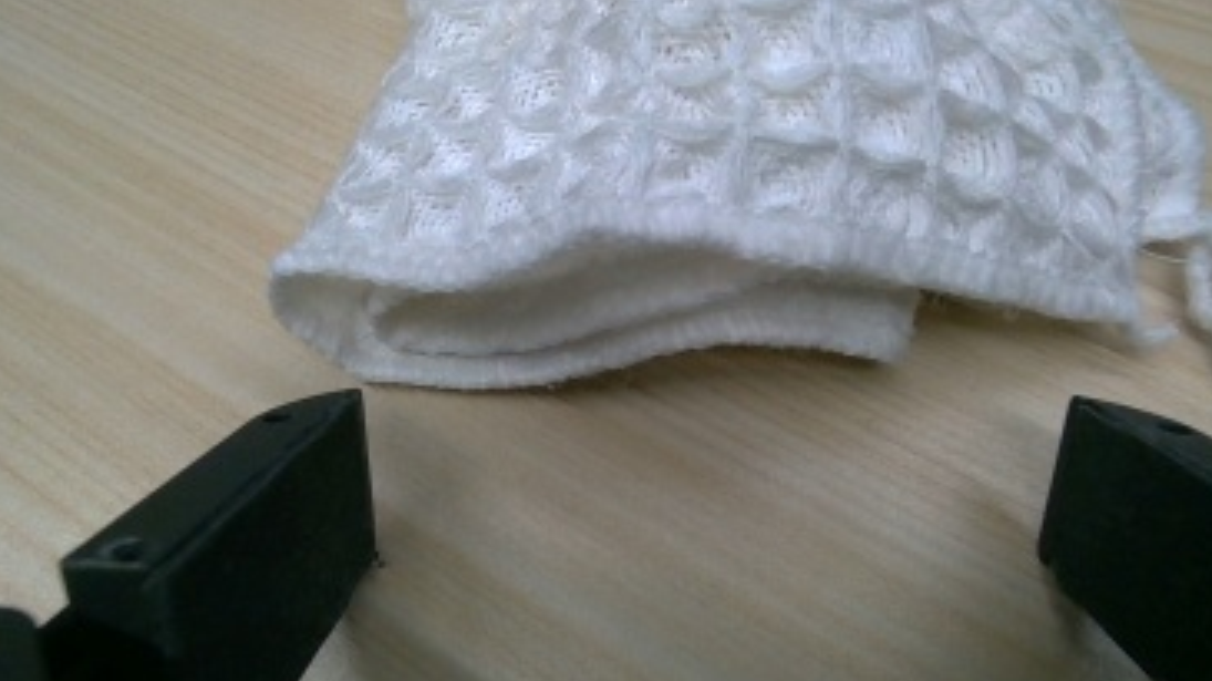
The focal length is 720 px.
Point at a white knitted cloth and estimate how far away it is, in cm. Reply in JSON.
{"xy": [685, 157], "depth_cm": 8.1}
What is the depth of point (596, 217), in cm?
7.9
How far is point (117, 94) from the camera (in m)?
0.138
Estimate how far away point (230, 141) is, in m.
0.132
